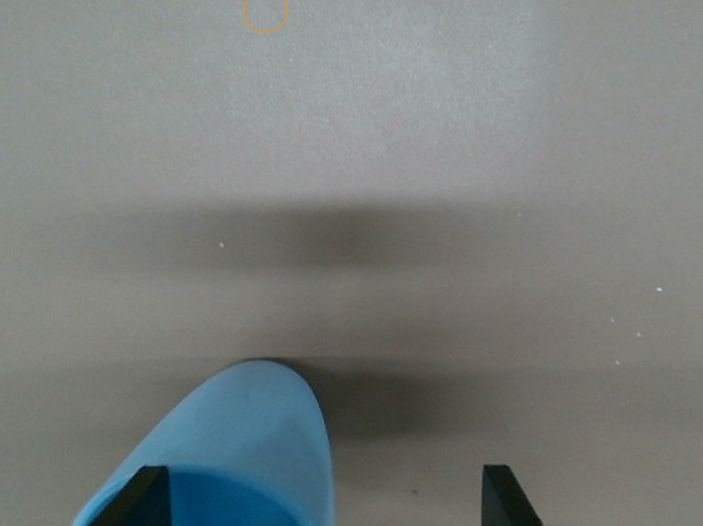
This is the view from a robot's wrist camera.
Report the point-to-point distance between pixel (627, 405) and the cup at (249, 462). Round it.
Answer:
20cm
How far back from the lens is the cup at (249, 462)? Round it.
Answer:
16cm
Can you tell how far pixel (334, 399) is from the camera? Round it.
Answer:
26cm
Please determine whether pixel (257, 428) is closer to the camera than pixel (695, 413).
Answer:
yes
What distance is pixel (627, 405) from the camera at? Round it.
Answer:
26cm
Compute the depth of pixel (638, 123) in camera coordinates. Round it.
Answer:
23cm
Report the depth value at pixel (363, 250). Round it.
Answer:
24cm
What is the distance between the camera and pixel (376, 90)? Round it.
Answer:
22cm
